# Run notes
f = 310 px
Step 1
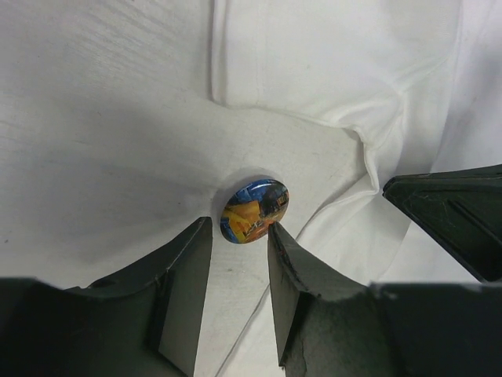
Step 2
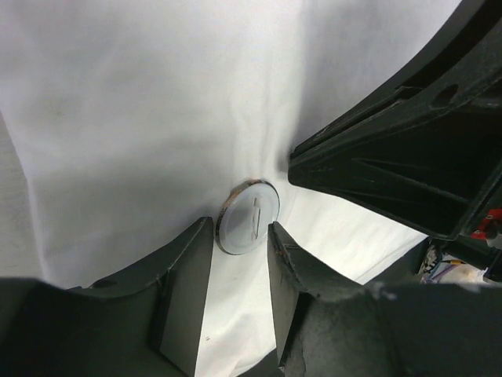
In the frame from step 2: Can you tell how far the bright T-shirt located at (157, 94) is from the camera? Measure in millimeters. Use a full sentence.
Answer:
The bright T-shirt located at (157, 94) sits 109 millimetres from the camera.
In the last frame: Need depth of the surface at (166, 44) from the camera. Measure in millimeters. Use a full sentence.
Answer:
The range from the camera to the surface at (166, 44) is 104 millimetres.
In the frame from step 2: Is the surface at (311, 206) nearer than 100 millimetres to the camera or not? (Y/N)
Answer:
N
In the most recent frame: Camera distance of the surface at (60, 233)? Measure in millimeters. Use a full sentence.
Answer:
The z-distance from the camera to the surface at (60, 233) is 107 millimetres.
